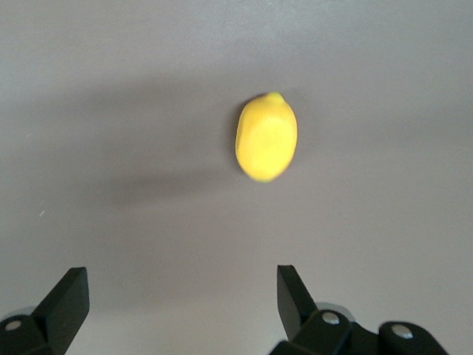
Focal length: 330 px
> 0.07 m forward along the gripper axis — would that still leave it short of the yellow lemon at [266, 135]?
Yes
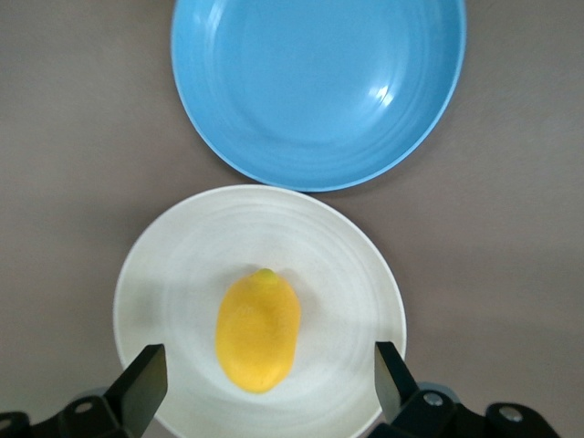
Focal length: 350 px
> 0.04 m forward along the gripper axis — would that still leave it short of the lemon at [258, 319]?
Yes
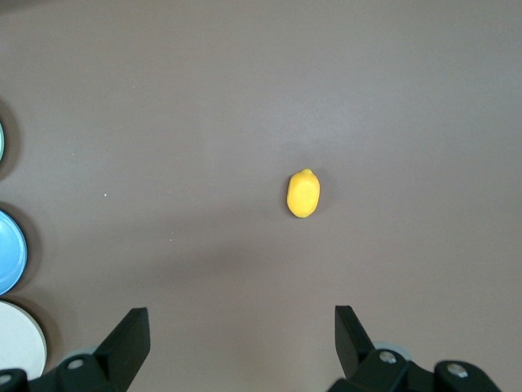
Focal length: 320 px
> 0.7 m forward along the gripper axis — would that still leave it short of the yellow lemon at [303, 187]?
No
